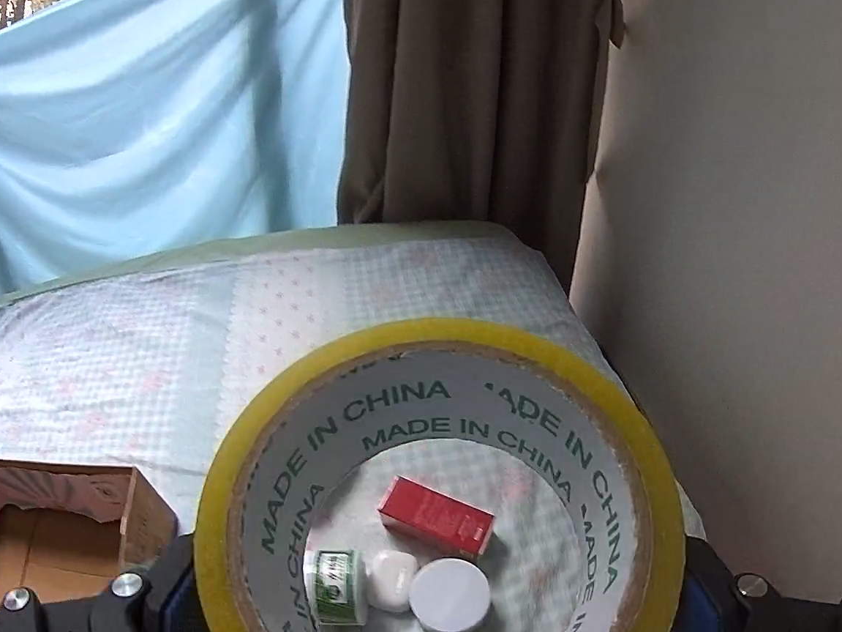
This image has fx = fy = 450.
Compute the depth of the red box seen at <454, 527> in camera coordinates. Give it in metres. Approx. 0.381 m.
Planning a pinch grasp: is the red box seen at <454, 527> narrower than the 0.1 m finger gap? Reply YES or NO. YES.
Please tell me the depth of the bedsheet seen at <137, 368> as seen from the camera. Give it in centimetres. Approx. 53.1 cm.
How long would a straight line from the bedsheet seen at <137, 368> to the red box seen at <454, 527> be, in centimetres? Approx. 48.4 cm.
